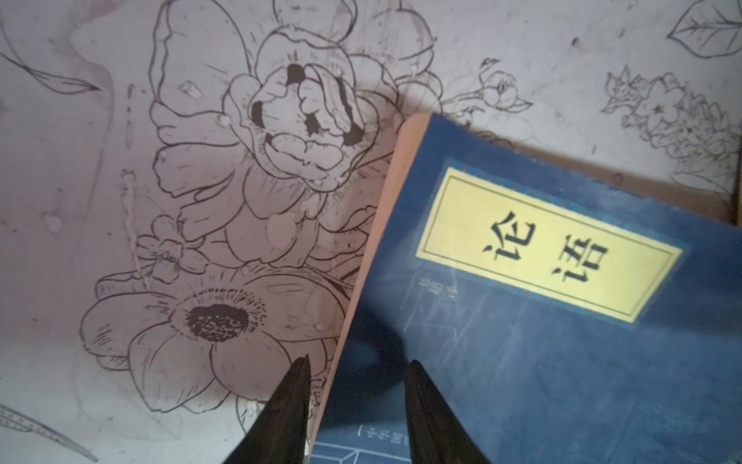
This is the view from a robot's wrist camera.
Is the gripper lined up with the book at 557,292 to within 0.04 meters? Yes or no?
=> no
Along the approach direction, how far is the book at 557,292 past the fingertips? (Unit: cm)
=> 1.4
